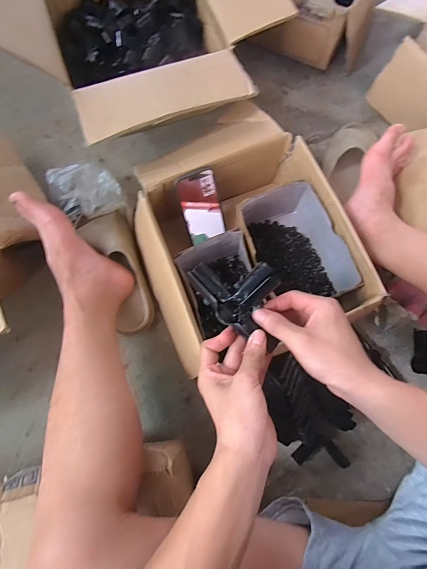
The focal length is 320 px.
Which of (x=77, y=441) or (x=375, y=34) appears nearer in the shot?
(x=77, y=441)

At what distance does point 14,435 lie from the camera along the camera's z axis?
53.6 cm

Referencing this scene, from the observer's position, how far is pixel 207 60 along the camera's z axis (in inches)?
23.49

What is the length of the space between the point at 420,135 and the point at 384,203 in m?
0.19

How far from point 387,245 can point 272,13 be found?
490mm

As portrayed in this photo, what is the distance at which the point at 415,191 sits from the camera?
595 mm

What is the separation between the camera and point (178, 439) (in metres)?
0.56

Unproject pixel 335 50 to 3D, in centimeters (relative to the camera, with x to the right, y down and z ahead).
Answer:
(27.9, -53.5, 73.7)

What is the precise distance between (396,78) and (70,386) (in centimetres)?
83.9

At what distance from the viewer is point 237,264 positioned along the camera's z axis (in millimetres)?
621

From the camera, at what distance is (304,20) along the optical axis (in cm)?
69.0

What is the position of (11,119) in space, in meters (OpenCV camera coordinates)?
(-0.440, -0.361, 0.703)

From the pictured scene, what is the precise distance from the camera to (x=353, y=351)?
0.32m

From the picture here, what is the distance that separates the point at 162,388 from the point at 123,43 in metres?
0.73

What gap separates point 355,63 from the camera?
2.491 feet

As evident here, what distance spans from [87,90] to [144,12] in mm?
268

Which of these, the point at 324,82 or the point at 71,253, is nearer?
the point at 71,253

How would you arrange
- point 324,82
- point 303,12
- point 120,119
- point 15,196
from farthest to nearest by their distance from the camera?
point 324,82
point 303,12
point 120,119
point 15,196

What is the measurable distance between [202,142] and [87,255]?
0.29m

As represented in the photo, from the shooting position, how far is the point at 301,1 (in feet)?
2.15

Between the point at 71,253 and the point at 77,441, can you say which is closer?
the point at 77,441

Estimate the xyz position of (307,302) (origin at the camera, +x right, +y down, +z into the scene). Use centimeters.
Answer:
(10.4, 2.0, 35.6)

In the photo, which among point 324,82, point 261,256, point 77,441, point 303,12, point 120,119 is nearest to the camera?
point 77,441
